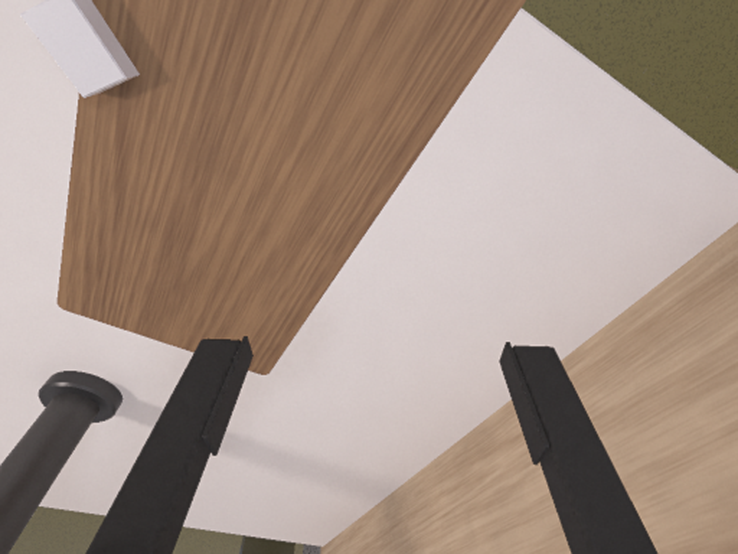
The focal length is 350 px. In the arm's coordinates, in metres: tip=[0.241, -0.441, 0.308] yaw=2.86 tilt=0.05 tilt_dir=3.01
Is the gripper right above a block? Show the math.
Block: at (81, 44)
Where the gripper would land: (366, 144)
Gap right in the image ~ -0.181 m
Gap up in the image ~ 0.068 m
Image right, in the arm's axes = (cos(yaw), sin(yaw)) = (cos(2.86), sin(2.86)) = (-0.961, 0.278)
Image up, in the arm's axes = (-sin(yaw), cos(yaw)) = (-0.278, -0.961)
Move = gap right * image right + gap up * image up = -0.181 * (-0.961, 0.278) + 0.068 * (-0.278, -0.961) = (0.155, -0.116) m
New position = tip + move = (0.241, -0.441) + (0.155, -0.116) = (0.396, -0.557) m
Distance to move = sqrt(0.155**2 + (-0.116)**2) = 0.194 m
Lined up (within 0.02 m)? 0.194 >= 0.02, so no
